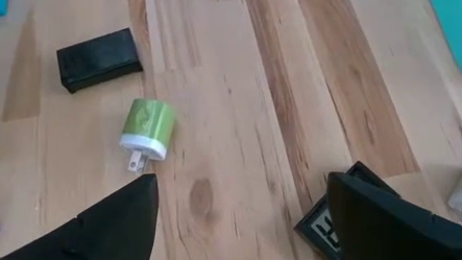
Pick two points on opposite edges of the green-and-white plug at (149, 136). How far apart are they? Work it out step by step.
True size ≈ 3.2 cm
Edges: (123, 130), (169, 142)
Size in pixels = √((169 − 123)² + (142 − 130)²) = 48 px
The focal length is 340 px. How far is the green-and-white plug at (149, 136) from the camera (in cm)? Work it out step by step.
Distance = focal length × true size / size in pixels = 340 × 3.2 / 48 = 22.7 cm
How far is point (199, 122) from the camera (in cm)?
25.8
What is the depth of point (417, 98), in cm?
25.5
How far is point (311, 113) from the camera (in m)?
0.26
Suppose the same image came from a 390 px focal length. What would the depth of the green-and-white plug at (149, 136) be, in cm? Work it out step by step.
Distance = focal length × true size / size in pixels = 390 × 3.2 / 48 = 26.0 cm
